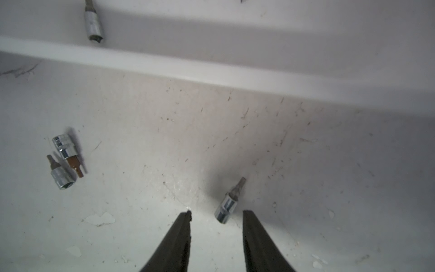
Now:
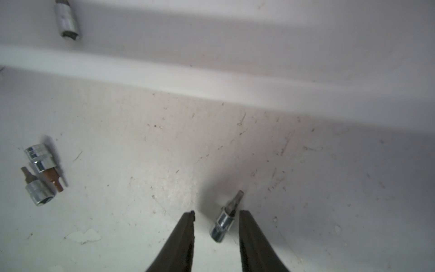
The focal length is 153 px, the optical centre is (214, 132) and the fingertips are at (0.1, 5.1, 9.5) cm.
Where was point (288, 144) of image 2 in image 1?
[287, 136]
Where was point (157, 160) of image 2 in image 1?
[168, 150]
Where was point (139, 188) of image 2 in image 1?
[151, 175]
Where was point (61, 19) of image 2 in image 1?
[90, 24]
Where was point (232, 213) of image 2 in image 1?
[235, 197]
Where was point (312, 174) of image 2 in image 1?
[308, 163]
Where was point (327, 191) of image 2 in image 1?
[322, 179]
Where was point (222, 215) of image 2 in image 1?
[226, 200]
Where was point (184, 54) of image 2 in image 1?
[196, 55]
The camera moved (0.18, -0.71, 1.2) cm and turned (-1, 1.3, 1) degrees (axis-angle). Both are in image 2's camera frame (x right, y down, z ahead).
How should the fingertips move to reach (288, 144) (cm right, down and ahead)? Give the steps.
In image 1: (287, 136)
Lens distortion: small
Without the rotation = (287, 136) rotated by (1, -1.3, -1) degrees = (283, 132)
Parallax in y = 132 - 144 = -12 px
Pixels from centre = 132 - 132 = 0 px
Depth = (focal length * move down - pixels from centre * move ahead) / parallax = (153 * (-0.71) - 0 * 1.2) / (-12) = (-108.63 - 0) / (-12) = -108.63 / (-12) = 9.1 cm
Right of the camera = (x - centre x) * depth / focal length = (288 - 214) * 9.1 / 153 = 4.4 cm
Down from the camera = (y - centre y) * depth / focal length = (144 - 132) * 9.1 / 153 = 0.7 cm
From the fingertips = (right, down, depth) - fingertips = (4.4, 0.7, 9.1) - (0.1, 5.1, 9.5) = (4.3, -4.4, -0.4) cm
Between the fingers? no
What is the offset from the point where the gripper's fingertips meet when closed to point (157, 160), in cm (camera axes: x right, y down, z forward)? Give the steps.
In image 1: (168, 150)
Lens distortion: small, but non-square pixels can throw off triangulation
Estimated depth: about 10.9 cm
Right of the camera: about -4.1 cm
Down from the camera: about 1.8 cm
From the fingertips = (right, down, depth) - fingertips = (-4.1, 1.8, 10.9) - (0.1, 5.1, 9.5) = (-4.2, -3.3, 1.4) cm
Between the fingers? no
